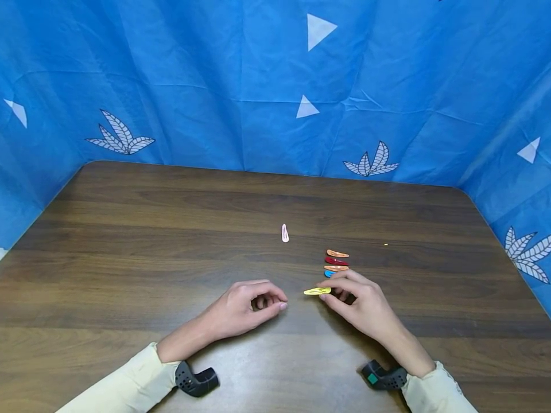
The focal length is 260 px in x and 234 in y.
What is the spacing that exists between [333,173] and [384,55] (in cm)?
31.9

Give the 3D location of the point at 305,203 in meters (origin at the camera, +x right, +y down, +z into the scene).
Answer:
(0.073, -0.007, 0.624)

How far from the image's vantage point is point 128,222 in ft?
1.832

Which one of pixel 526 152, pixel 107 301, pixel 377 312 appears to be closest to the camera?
pixel 377 312

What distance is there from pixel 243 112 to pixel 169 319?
43.5cm

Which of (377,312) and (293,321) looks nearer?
(377,312)

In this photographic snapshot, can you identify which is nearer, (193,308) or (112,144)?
(193,308)

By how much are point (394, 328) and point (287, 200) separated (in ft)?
1.175

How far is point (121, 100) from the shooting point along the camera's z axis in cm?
55.5

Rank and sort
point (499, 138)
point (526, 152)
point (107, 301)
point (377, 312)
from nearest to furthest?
point (377, 312), point (107, 301), point (526, 152), point (499, 138)

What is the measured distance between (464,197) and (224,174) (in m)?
0.643

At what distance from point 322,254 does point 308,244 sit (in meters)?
0.038

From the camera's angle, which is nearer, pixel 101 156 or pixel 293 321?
pixel 293 321

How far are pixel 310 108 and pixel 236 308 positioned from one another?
0.439m

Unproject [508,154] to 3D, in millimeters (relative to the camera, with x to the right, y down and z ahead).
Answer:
(540, -132, 584)

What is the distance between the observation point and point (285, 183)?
2.235 feet

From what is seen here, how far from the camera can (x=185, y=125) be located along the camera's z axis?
0.582 m

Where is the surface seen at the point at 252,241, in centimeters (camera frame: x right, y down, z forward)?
(-4.8, 8.1, 55.1)

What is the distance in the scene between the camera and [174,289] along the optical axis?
469 millimetres

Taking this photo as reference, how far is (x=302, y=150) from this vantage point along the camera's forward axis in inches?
24.92

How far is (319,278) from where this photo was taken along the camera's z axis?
0.502m

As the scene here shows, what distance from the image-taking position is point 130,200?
596 mm

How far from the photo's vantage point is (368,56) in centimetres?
46.4
